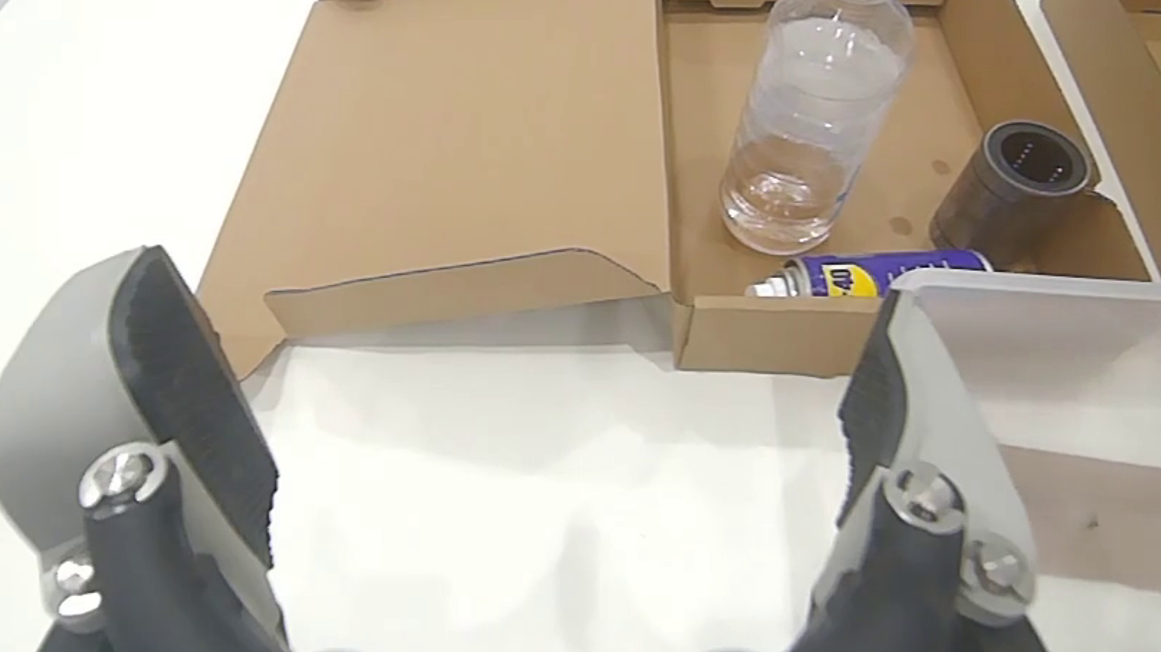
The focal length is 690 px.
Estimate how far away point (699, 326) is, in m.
0.317
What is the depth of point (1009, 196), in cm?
32.9
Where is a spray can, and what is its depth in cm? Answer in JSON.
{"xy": [816, 272], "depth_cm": 33.4}
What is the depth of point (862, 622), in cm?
7.0
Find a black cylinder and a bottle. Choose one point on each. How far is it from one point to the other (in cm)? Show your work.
Black cylinder: pixel (1027, 171), depth: about 35.0 cm
Bottle: pixel (842, 39), depth: about 27.9 cm
Difference in the image plane: about 13.8 cm
Depth difference = 35.0 - 27.9 = 7.1 cm
Total distance = sqrt(difference in the image plane^2 + depth difference^2) = sqrt(13.8^2 + 7.1^2) = 15.5 cm
